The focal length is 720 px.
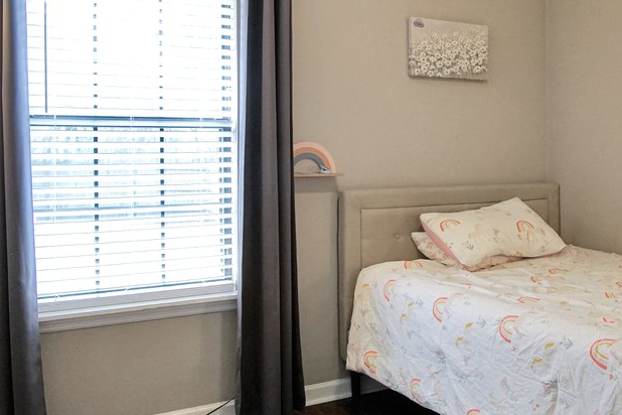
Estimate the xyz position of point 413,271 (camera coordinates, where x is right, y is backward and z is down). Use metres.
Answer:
(0.47, -3.28, 0.29)

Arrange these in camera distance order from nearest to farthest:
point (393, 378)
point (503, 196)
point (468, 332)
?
point (468, 332), point (393, 378), point (503, 196)

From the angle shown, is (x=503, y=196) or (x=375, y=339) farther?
(x=503, y=196)

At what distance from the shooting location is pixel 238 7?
3.31m

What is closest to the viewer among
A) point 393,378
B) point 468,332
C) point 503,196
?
point 468,332

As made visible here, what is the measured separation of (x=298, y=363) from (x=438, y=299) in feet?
2.80

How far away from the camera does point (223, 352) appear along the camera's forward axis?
3.43 meters

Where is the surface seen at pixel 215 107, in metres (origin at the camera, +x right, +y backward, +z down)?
(-0.43, -3.34, -0.46)

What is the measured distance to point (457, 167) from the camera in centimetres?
392

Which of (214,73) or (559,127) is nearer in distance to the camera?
(214,73)

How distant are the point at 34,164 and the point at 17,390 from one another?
868mm

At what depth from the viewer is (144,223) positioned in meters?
3.23

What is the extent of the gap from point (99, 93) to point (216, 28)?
1.95 feet

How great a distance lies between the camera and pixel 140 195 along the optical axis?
3.22 m

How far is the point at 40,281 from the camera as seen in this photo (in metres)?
3.08

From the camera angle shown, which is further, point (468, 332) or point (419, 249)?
point (419, 249)

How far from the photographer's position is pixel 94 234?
10.3 feet

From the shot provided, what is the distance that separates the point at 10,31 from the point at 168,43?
653 mm

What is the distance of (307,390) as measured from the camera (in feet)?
11.9

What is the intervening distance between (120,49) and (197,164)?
597 mm

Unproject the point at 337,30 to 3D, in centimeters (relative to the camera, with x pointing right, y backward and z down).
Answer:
(14, -355, -89)

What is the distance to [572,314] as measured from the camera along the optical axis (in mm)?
2346

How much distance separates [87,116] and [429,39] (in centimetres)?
177
